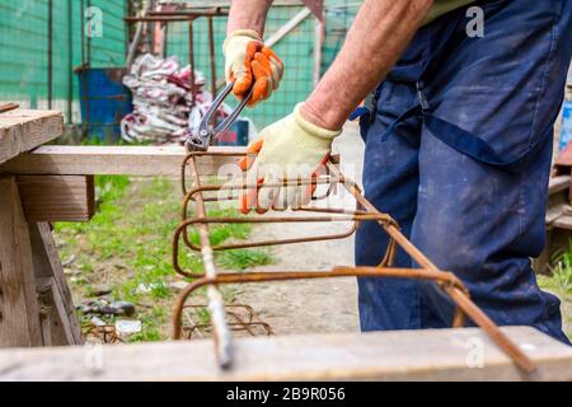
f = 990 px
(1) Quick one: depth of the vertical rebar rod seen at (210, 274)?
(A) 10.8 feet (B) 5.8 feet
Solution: B
